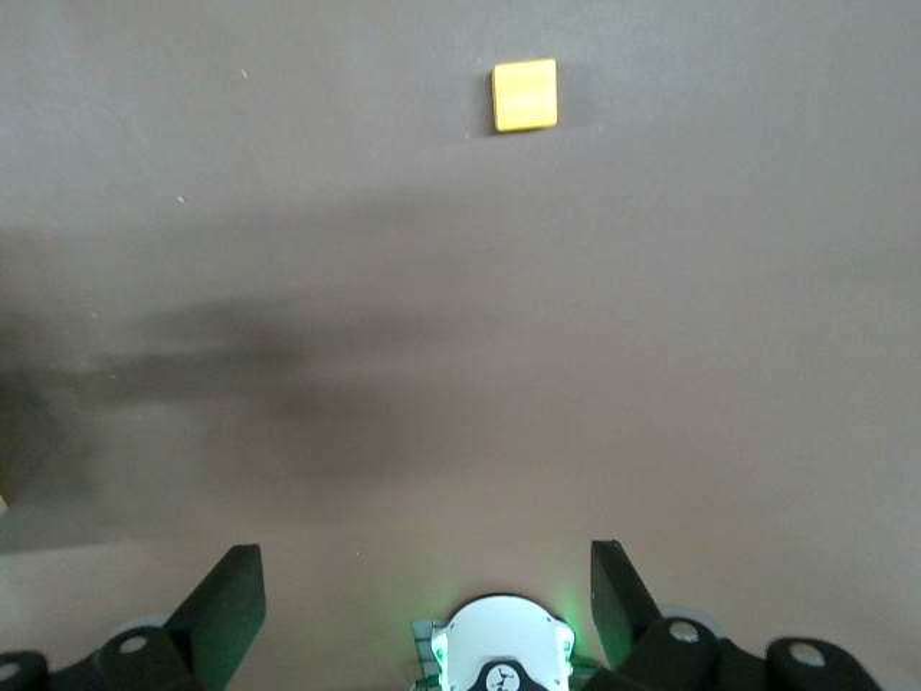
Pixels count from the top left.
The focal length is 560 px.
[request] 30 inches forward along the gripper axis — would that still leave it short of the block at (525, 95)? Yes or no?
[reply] no
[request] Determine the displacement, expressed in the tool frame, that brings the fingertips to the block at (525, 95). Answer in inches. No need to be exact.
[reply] right by 3 / up by 9 / forward by 13
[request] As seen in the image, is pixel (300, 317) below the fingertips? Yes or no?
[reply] no
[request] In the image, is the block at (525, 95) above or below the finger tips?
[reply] above
